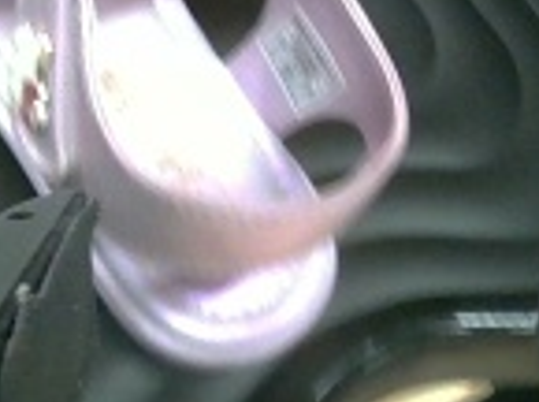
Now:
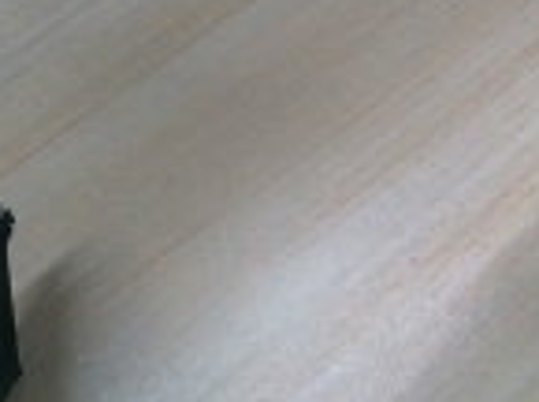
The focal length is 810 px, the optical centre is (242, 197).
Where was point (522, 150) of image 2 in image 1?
out of view
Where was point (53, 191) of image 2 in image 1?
out of view
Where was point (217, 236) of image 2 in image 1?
out of view
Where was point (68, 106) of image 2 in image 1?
out of view
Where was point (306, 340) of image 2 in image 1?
out of view
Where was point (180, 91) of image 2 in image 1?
out of view
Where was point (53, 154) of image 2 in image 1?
out of view
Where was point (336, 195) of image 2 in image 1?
out of view
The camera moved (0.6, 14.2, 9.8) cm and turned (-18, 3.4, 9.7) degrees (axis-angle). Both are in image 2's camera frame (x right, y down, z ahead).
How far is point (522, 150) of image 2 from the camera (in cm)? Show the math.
Same point in image 1: out of view, so can't triangulate
Depth ≈ 11.9 cm
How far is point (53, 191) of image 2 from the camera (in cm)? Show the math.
Same point in image 1: out of view, so can't triangulate
Depth ≈ 11.6 cm
